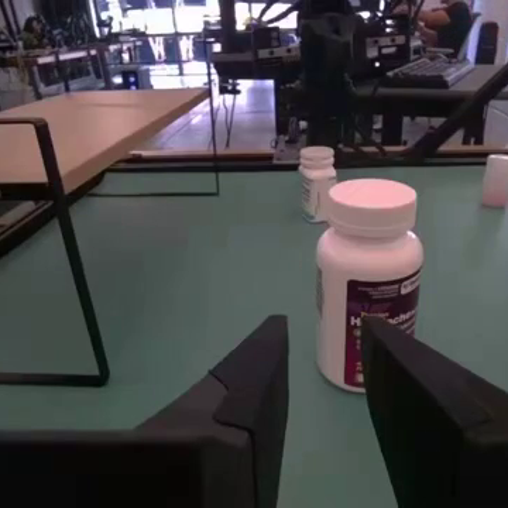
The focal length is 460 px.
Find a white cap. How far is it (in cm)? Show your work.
Pixel: (371, 206)
Opposite edges: (328, 208), (415, 208)
Size in pixels = 415 - 328 = 87 px
Actual size: about 5.0 cm
Distance = focal length * actual size / size in pixels = 460 * 5.0 / 87 = 26.4 cm
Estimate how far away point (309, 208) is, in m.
0.567
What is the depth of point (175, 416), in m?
0.061
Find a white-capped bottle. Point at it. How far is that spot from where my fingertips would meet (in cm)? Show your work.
Where the fingertips would meet: at (325, 338), depth: about 11.0 cm
White-capped bottle: at (369, 246), depth: about 26.4 cm
Ahead = object depth - fingertip depth = 26.4 - 11.0 = 15.4 cm
Right of the fingertips: about 3.9 cm
Down from the fingertips: about -2.6 cm
Total distance = sqrt(ahead^2 + right^2 + down^2) = sqrt(15.4^2 + 3.9^2 + (-2.6)^2) = 16.1 cm
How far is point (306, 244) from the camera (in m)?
0.526
